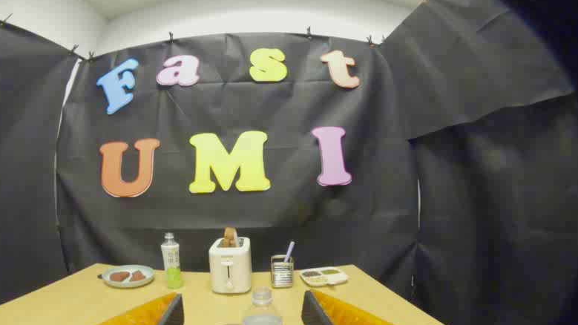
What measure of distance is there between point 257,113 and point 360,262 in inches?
35.84

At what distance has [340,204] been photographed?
1021 mm

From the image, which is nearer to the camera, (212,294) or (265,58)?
(212,294)

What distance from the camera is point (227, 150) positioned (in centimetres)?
101.7

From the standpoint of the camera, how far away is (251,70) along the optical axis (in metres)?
1.143

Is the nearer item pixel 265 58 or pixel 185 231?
pixel 185 231

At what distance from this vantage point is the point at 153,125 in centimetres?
98.3

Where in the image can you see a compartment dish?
(325, 276)

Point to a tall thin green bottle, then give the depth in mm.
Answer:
(171, 262), 622 mm

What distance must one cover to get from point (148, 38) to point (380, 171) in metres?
1.631

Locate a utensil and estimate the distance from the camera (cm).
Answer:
[289, 250], 78.2 cm

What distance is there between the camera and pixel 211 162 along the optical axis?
3.249ft

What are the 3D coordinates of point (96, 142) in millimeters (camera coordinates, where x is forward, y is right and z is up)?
(899, -932, 156)

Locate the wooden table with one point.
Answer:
[61, 311]

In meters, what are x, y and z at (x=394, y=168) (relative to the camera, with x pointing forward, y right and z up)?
(1.073, 0.509, -0.013)

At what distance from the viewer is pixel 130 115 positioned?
97.5 centimetres

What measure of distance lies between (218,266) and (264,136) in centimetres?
66.6

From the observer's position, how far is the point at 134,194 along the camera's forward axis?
88.0cm

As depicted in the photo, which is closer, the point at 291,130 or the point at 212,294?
the point at 212,294

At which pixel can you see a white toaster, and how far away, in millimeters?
[230,263], 617 millimeters

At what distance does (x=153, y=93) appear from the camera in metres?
1.024

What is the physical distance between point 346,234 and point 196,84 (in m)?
1.071
